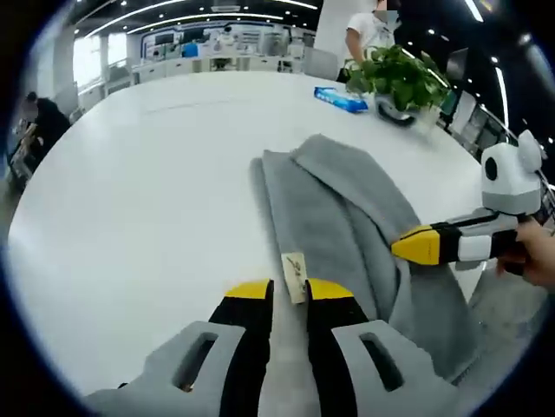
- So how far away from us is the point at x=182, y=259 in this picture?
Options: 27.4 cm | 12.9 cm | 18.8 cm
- 12.9 cm
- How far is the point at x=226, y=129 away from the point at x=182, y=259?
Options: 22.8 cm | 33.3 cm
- 22.8 cm
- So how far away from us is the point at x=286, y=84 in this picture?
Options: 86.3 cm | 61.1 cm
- 61.1 cm
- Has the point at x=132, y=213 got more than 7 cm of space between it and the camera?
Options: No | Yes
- Yes
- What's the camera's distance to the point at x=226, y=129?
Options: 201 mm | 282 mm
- 282 mm
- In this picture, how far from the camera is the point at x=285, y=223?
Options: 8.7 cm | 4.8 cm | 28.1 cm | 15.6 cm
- 15.6 cm
